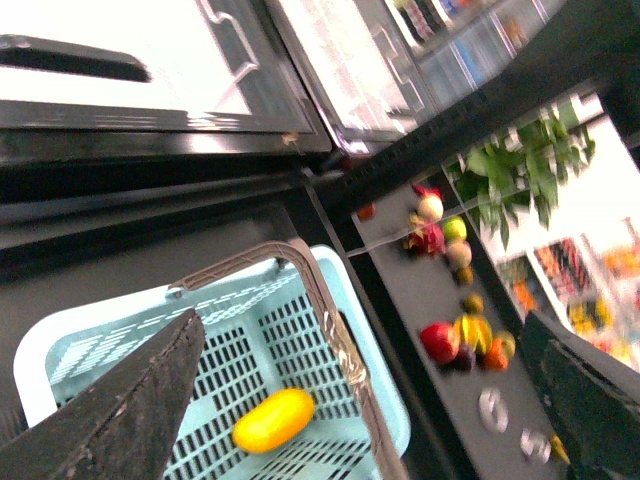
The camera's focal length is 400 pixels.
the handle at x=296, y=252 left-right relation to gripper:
Left
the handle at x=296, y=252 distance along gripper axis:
22 centimetres
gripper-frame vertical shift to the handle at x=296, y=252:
Down 11 centimetres
